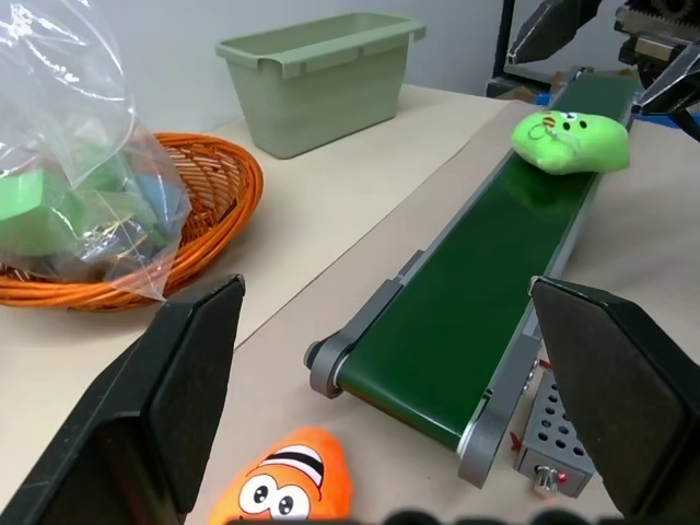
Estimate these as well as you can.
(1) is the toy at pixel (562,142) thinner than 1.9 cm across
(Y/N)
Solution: N
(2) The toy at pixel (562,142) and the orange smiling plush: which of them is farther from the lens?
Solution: The toy
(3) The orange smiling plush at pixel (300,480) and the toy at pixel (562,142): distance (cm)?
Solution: 29.2 cm
